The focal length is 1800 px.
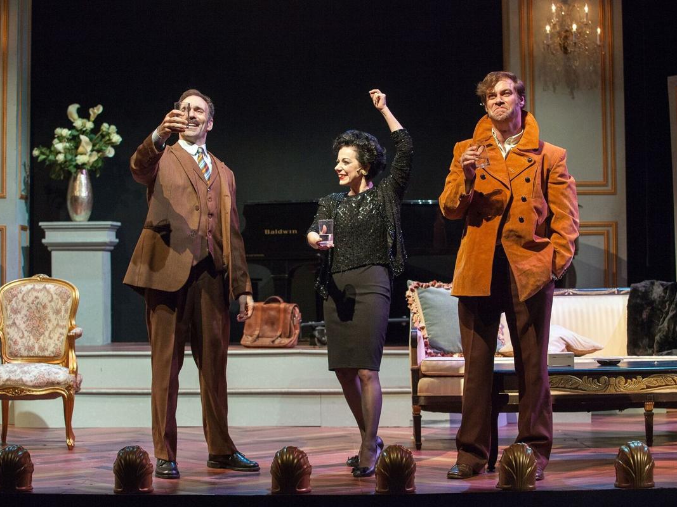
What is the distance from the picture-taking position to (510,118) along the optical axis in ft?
22.5

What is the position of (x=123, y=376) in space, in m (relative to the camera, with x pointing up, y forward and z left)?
(-0.79, 11.56, 1.38)

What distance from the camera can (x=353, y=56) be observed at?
1594 centimetres

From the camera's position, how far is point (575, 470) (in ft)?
24.3

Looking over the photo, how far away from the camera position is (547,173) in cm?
691

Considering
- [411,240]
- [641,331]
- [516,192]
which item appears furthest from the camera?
[411,240]

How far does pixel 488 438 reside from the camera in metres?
6.96

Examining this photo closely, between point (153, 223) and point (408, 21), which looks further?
point (408, 21)

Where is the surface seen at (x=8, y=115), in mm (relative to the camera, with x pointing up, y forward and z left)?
(1163, 15111, 2767)

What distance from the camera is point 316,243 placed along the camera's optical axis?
281 inches

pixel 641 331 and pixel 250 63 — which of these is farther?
pixel 250 63

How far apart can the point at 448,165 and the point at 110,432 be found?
19.4 feet

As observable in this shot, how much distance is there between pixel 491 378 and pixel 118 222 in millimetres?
8773

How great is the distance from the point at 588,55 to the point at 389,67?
2034 millimetres

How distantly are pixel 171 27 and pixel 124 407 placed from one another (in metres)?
5.48

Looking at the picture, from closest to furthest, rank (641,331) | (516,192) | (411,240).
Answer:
(516,192) → (641,331) → (411,240)

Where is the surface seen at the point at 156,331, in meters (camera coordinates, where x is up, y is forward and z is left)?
(-0.32, 7.38, 0.75)

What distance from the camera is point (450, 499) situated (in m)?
5.08

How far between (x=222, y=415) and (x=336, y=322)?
67 cm

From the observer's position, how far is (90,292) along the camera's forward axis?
14741 millimetres

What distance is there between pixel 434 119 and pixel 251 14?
1882 millimetres

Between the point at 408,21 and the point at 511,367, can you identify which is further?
the point at 408,21

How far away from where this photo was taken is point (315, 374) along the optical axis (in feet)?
37.4
